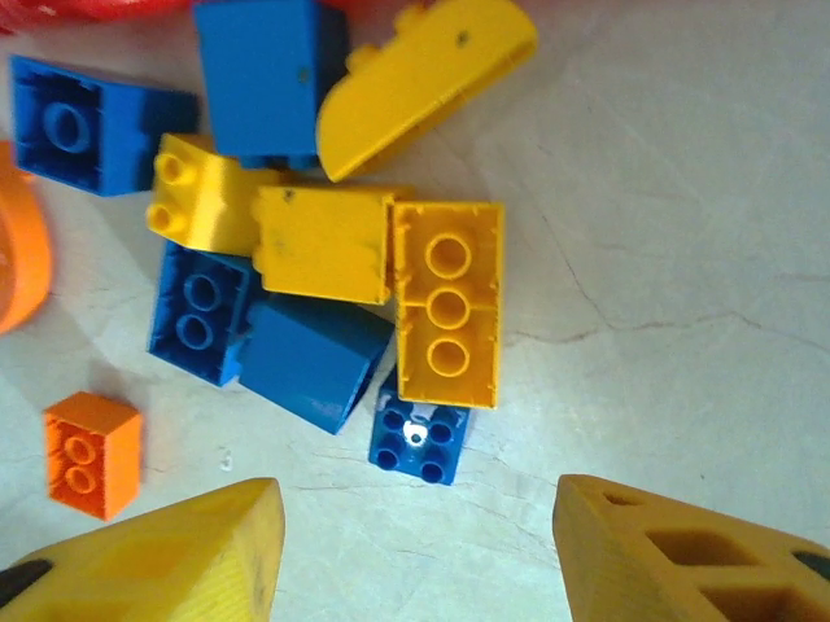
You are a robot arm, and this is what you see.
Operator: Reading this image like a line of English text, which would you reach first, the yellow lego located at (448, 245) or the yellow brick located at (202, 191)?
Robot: The yellow brick
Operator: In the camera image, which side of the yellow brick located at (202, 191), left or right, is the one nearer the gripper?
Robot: Right
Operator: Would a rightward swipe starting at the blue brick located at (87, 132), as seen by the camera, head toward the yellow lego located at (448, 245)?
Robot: Yes
